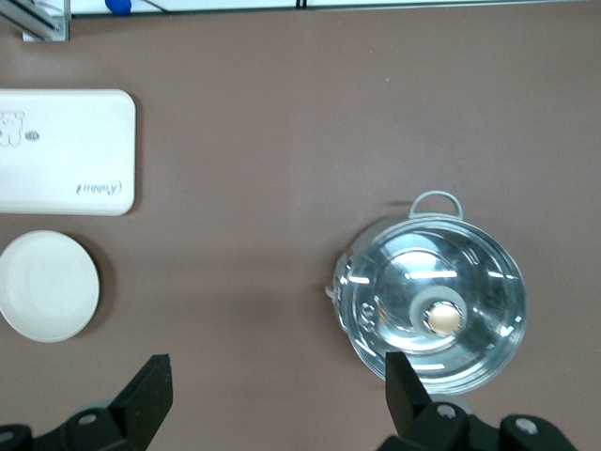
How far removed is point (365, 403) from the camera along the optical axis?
629 mm

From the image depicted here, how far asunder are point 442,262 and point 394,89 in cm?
29.7

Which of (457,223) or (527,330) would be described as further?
(527,330)

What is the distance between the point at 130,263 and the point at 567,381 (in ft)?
2.56

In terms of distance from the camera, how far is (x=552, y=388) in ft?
1.98

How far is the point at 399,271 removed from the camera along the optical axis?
0.59 meters

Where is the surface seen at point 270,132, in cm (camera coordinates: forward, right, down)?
(62.7, -5.5, -16.4)

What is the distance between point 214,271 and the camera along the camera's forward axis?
64.4 centimetres

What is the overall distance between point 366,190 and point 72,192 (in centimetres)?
52.8

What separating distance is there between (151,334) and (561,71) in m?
0.83

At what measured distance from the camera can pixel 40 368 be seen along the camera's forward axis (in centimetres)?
68.0

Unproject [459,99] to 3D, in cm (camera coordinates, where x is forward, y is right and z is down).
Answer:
(59.9, 26.0, -21.2)

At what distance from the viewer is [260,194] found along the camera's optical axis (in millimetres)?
632

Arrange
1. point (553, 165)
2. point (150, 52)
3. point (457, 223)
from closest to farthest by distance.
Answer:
1. point (457, 223)
2. point (553, 165)
3. point (150, 52)

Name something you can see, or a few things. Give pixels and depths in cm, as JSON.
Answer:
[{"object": "round cream-white plate", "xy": [47, 287], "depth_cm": 67.1}]

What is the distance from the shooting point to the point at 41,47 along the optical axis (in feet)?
2.15

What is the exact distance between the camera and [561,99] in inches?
23.02

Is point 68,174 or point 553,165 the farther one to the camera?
point 68,174
